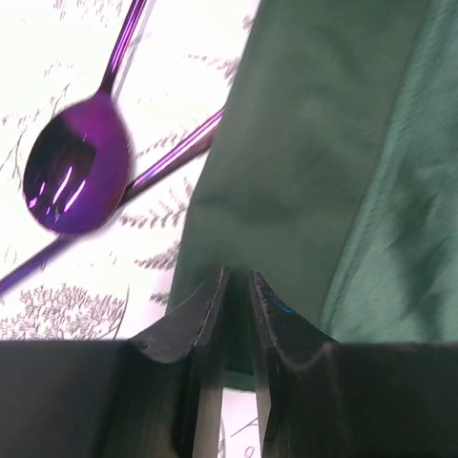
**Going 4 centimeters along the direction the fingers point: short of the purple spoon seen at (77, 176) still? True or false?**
false

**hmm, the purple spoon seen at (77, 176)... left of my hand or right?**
left

